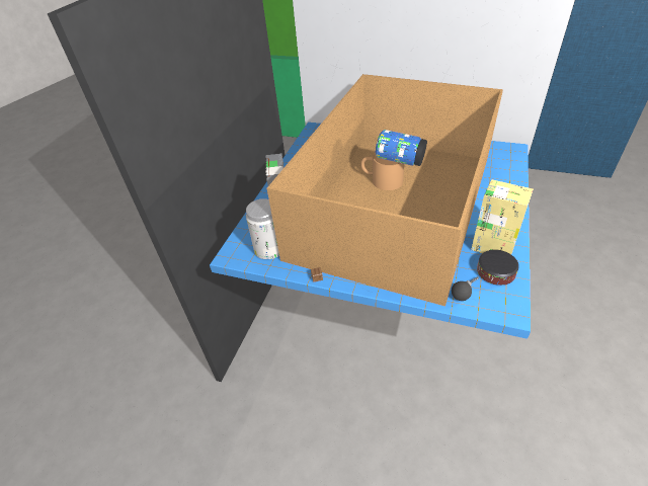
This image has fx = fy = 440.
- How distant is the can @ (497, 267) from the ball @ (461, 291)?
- 0.4 ft
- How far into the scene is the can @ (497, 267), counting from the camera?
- 3.2 ft
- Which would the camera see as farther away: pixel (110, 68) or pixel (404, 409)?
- Pixel (404, 409)
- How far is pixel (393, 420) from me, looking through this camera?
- 4.6 ft
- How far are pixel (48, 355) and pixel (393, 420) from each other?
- 4.3 ft
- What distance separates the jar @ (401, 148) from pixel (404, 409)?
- 2.7 ft
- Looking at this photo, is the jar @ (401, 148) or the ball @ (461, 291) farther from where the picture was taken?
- The jar
